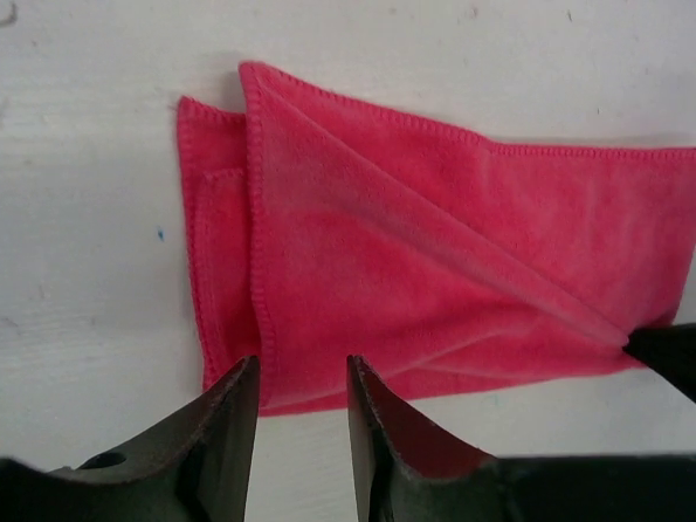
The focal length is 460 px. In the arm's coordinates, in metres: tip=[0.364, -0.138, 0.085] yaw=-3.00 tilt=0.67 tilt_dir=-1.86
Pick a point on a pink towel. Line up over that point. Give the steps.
Pink towel: pixel (429, 248)
Where the gripper would land: (267, 308)
Error right in the image ≈ 0.078 m
Error up in the image ≈ 0.024 m
Image right, in the arm's axes = (cos(yaw), sin(yaw)) = (cos(-3.00), sin(-3.00)) = (-0.990, -0.141)
Image up, in the arm's axes = (-sin(yaw), cos(yaw)) = (0.141, -0.990)
Move = error right × image right + error up × image up = 0.078 × (-0.990, -0.141) + 0.024 × (0.141, -0.990) = (-0.074, -0.035) m
New position = tip + move = (0.364, -0.138) + (-0.074, -0.035) = (0.290, -0.173) m
Distance to move = √((-0.074)² + (-0.035)²) = 0.082 m
Lined up to begin with (within 0.02 m)? 0.082 ≥ 0.02, so no
